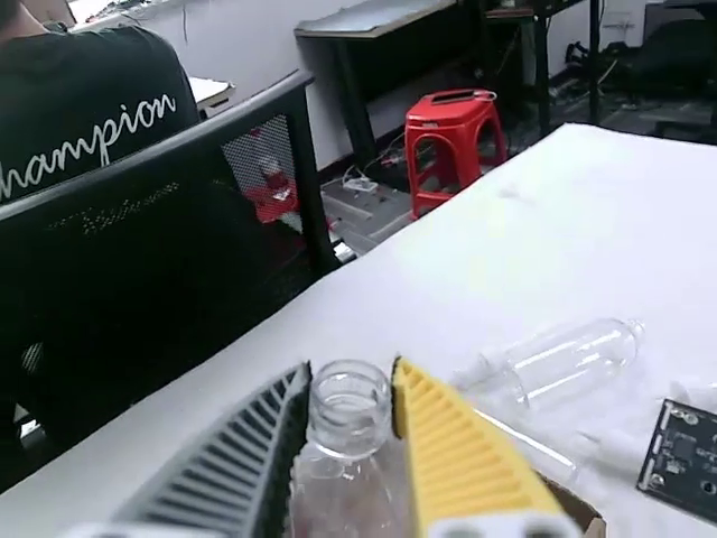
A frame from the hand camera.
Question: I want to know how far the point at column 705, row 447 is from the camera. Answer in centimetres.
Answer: Around 30.8 centimetres

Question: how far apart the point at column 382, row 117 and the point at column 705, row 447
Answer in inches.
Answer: Around 86.0 inches

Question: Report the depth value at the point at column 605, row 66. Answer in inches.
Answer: Around 89.4 inches

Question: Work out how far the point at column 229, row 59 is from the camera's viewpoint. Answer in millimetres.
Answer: Around 2033 millimetres

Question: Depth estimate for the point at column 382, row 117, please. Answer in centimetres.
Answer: Around 233.3 centimetres

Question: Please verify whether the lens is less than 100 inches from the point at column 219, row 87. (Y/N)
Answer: Y

